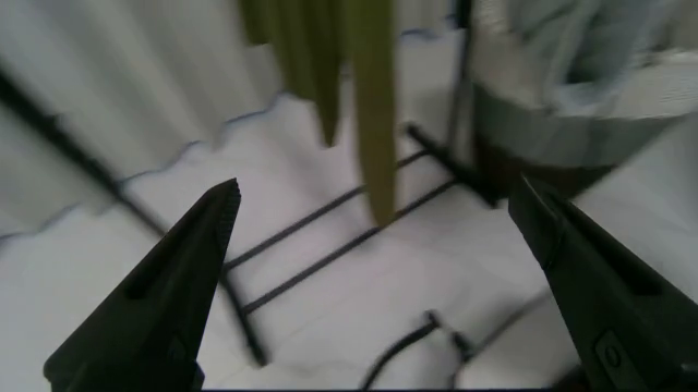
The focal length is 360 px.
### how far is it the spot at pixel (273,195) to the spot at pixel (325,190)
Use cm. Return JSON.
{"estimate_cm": 16.4}

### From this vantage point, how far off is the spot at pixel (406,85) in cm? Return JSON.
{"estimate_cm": 129.5}

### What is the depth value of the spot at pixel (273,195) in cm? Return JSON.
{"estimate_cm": 108.5}

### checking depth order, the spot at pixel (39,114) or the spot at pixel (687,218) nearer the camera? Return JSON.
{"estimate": "spot at pixel (39,114)"}

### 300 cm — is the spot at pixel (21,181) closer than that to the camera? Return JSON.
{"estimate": true}

